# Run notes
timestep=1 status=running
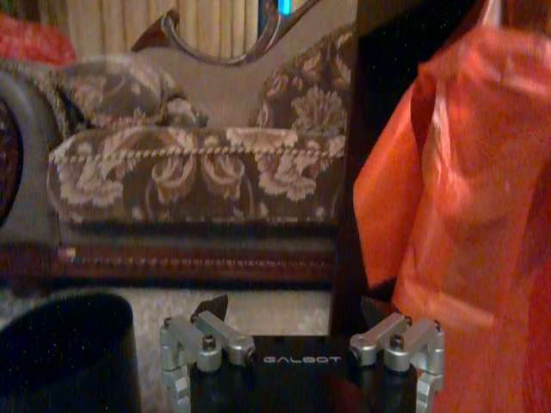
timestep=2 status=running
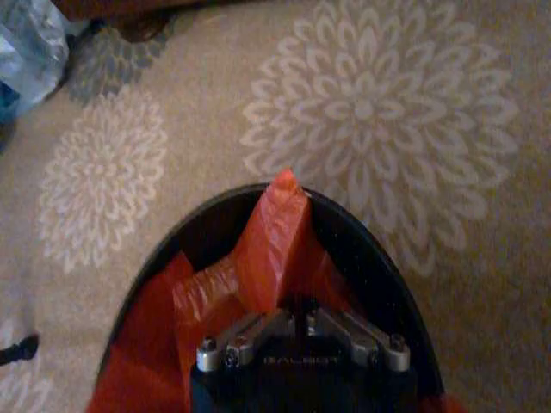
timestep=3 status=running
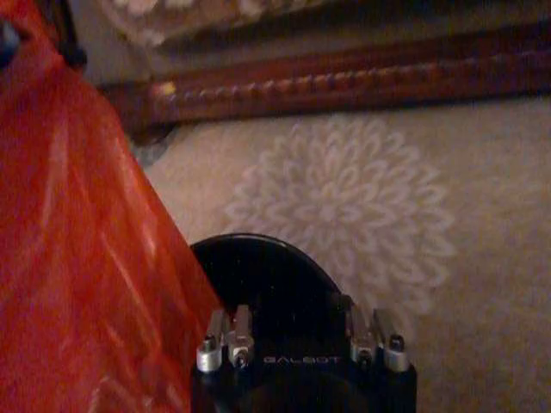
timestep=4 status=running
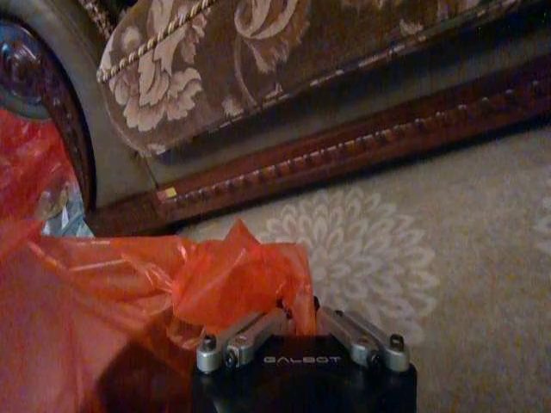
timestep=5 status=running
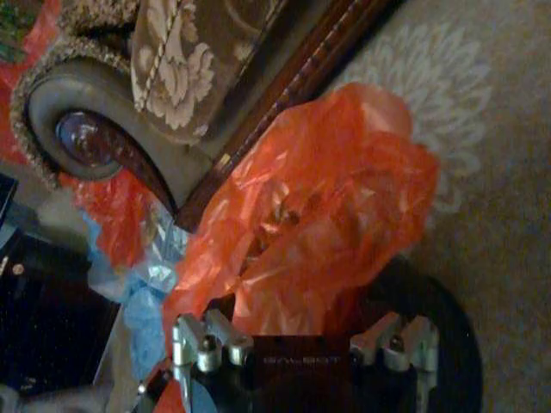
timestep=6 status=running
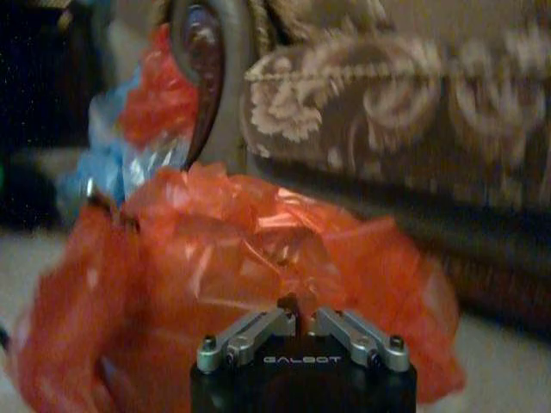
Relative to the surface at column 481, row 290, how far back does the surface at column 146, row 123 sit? 380 mm
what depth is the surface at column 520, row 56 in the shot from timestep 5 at 439 mm
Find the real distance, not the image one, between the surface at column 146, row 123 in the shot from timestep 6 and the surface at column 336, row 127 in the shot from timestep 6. 706 mm
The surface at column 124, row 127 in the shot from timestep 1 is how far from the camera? 928 mm
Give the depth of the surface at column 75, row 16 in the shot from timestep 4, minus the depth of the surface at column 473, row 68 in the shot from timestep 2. 130 mm
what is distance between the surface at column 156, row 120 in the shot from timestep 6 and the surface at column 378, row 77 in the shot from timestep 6 773 mm
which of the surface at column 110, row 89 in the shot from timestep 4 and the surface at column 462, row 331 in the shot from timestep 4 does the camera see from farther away the surface at column 110, row 89 in the shot from timestep 4
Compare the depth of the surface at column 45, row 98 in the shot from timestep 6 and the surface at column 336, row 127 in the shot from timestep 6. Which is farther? the surface at column 45, row 98 in the shot from timestep 6
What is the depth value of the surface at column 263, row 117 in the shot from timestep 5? 755 mm
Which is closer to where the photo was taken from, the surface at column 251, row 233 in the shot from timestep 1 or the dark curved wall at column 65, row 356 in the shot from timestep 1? the dark curved wall at column 65, row 356 in the shot from timestep 1
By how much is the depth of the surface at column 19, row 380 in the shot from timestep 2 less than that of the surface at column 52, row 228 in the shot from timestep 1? 449 mm
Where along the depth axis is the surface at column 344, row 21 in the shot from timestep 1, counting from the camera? 1742 mm
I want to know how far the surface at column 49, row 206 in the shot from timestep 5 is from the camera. 1864 mm
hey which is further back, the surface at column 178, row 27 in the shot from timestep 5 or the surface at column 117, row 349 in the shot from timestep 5 the surface at column 117, row 349 in the shot from timestep 5
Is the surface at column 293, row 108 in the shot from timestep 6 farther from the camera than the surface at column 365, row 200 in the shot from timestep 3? yes
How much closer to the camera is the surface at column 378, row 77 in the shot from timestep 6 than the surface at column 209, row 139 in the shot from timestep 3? 206 mm
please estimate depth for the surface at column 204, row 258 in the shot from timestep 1 1011 mm
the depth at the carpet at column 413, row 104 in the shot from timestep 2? 467 mm
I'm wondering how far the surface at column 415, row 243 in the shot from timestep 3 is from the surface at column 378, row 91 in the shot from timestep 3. 228 mm
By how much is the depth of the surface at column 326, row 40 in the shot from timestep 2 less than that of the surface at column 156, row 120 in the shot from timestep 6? 446 mm
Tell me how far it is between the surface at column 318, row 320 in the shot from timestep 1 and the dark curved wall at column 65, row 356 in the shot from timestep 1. 718 mm
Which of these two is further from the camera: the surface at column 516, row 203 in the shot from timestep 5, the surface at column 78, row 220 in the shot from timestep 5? the surface at column 78, row 220 in the shot from timestep 5
